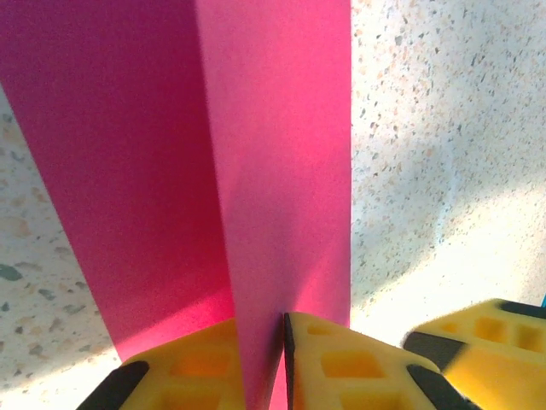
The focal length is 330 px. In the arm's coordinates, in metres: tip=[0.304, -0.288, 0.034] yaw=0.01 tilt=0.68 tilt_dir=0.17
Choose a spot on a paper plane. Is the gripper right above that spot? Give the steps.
Paper plane: at (281, 171)
Going straight down, the gripper lands at: (277, 326)
Gap right in the image ≈ 0.006 m
Gap up in the image ≈ 0.042 m
Image right, in the arm's axes = (cos(yaw), sin(yaw)) = (cos(0.01), sin(0.01)) = (1.000, 0.010)
Image up, in the arm's axes = (-sin(yaw), cos(yaw)) = (-0.010, 1.000)
Move = gap right · image right + gap up · image up = 0.006 · (1.000, 0.010) + 0.042 · (-0.010, 1.000) = (0.006, 0.042) m
New position = tip + move = (0.304, -0.288) + (0.006, 0.042) = (0.310, -0.246) m
Distance to move = √(0.006² + 0.042²) = 0.042 m
Lined up (within 0.02 m)? 0.042 ≥ 0.02, so no
